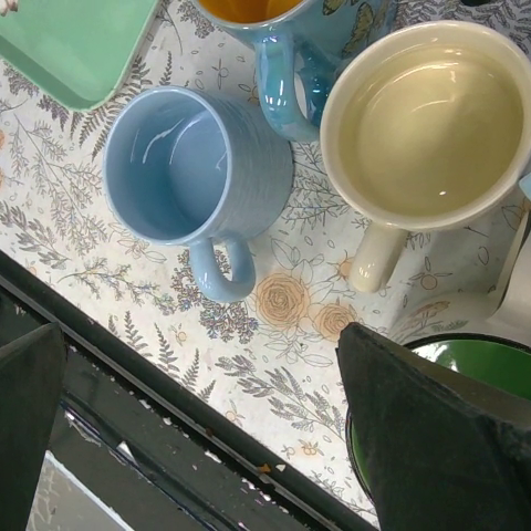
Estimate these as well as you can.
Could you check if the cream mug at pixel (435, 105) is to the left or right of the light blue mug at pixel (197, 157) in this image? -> right
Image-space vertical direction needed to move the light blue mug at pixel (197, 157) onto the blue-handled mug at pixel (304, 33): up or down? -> up
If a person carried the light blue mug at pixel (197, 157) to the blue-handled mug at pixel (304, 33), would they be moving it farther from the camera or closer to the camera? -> closer
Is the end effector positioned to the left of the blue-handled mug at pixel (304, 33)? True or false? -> true
